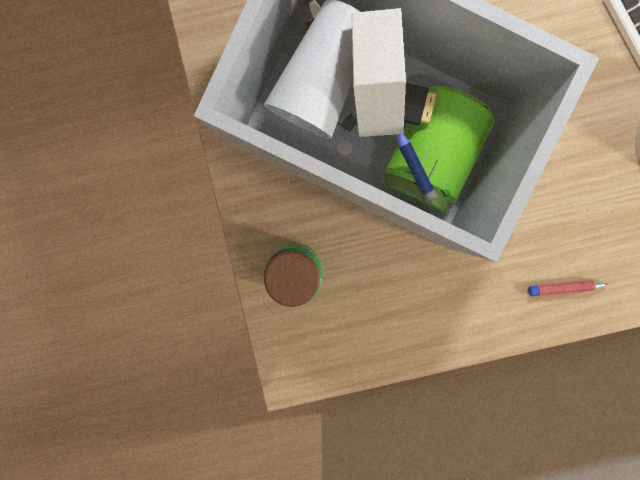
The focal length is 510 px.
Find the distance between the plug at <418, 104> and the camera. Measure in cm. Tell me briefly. Roughly 53.3 cm from the viewpoint.
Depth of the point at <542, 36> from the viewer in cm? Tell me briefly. Roughly 45.0 cm.
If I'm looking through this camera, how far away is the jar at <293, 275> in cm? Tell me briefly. Roughly 51.9 cm.
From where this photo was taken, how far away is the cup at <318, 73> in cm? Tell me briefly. About 47.7 cm from the camera.
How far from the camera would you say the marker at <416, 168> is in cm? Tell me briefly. Approximately 52.3 cm.
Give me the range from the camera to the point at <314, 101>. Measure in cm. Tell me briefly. The point at <314, 101> sits about 47.8 cm away.
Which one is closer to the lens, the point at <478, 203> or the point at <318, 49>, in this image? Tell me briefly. the point at <318, 49>
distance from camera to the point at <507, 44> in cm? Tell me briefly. 47.6 cm or so.
